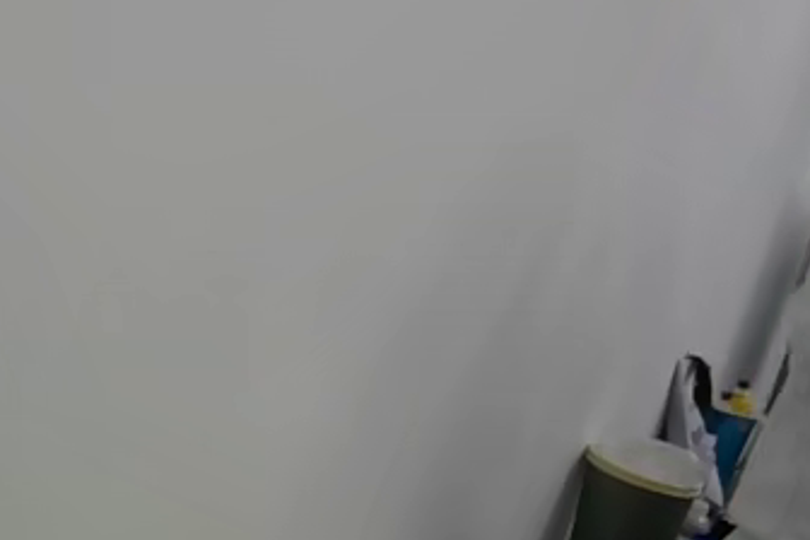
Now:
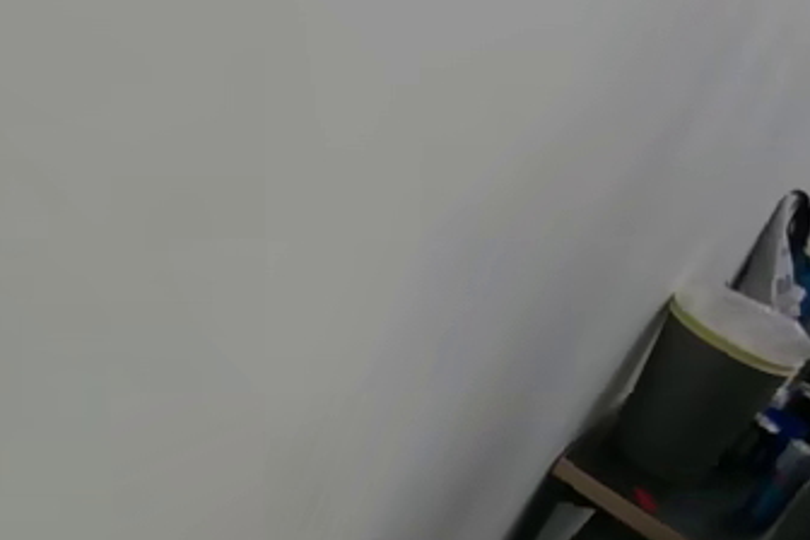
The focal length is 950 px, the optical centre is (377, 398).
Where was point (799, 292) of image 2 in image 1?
[711, 439]
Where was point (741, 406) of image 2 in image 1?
[663, 532]
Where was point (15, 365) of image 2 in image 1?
[129, 448]
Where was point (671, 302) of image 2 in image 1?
[587, 452]
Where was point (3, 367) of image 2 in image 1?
[124, 448]
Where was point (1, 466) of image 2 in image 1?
[120, 512]
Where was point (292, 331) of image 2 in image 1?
[275, 445]
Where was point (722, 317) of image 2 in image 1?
[632, 457]
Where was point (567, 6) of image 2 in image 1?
[421, 234]
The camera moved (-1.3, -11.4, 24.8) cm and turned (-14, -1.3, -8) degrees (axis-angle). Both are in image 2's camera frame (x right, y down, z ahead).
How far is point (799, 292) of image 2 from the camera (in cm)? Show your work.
In image 1: (711, 439)
Lens distortion: small
Without the rotation = (711, 439) rotated by (14, 1.3, 8) degrees = (747, 254)
Parallax in x = 747 - 799 = -52 px
Pixels from centre = 747 - 377 = 370 px
Depth = (focal length × move right - pixels from centre × move ahead) / parallax = (950 × (-1.3) - 370 × 24.8) / (-52) = (-1235 - 9176) / (-52) = -10411 / (-52) = 200.2 cm
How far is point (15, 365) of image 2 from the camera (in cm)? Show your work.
In image 1: (129, 448)
Lens distortion: small
Without the rotation = (129, 448) rotated by (14, 1.3, 8) degrees = (159, 180)
Parallax in y = 180 - 365 = -185 px
Pixels from centre = 180 - 398 = -218 px
Depth = (focal length × move down - pixels from centre × move ahead) / parallax = (950 × (-11.4) - (-218) × 24.8) / (-185) = (-10830 - (-5406.4)) / (-185) = -5423.6 / (-185) = 29.3 cm
